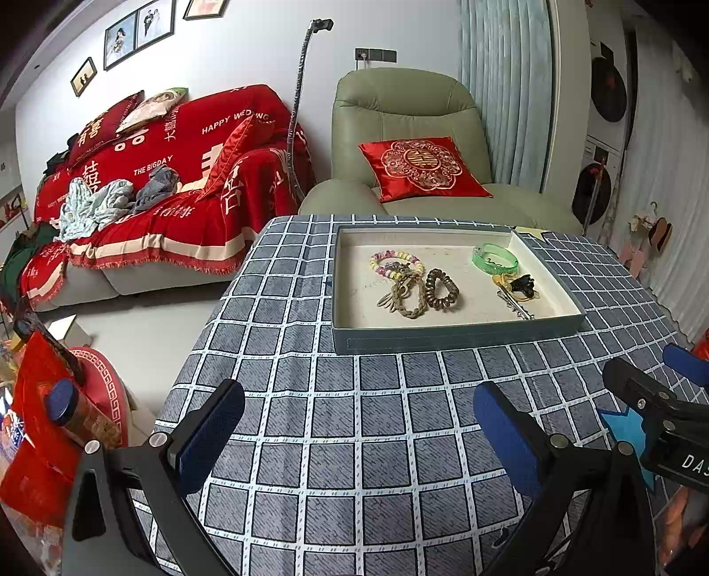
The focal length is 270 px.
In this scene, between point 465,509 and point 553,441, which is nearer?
point 553,441

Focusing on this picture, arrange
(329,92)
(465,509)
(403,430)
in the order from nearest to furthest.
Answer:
(465,509) < (403,430) < (329,92)

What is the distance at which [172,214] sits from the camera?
85.5 centimetres

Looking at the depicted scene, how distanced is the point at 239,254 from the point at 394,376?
82.0 centimetres

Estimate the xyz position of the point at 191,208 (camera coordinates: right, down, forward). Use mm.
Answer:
(-643, -368, 872)

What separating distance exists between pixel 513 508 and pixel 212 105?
179.5cm

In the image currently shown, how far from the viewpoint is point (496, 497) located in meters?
0.142

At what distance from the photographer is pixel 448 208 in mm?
772

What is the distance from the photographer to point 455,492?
0.150 meters

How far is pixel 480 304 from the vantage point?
29.9 centimetres

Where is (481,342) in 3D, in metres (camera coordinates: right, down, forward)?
(0.121, 0.039, 0.248)

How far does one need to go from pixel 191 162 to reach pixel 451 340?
1579mm

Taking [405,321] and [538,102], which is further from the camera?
[538,102]

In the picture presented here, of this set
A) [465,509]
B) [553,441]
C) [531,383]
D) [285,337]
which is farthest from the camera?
[285,337]

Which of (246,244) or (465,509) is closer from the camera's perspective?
(465,509)

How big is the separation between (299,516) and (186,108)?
1.787m

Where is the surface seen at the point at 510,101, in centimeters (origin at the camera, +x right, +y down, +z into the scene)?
(72.5, -95.9, 87.9)

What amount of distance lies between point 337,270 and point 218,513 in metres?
0.280

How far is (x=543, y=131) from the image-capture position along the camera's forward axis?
2.741 feet

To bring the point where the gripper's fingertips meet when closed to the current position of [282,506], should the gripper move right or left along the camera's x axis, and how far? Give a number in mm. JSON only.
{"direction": "left", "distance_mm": 52}

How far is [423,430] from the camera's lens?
7.57 inches

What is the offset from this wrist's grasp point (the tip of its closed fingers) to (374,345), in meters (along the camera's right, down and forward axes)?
(0.015, 0.003, 0.113)

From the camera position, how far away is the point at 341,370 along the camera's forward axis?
23.8cm

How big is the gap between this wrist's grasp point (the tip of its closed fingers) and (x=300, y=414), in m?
0.104

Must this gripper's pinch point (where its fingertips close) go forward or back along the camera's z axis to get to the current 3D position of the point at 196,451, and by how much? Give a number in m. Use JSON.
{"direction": "back", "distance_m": 0.066}

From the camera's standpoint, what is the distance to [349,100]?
1.009m

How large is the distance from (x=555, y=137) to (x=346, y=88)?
1010mm
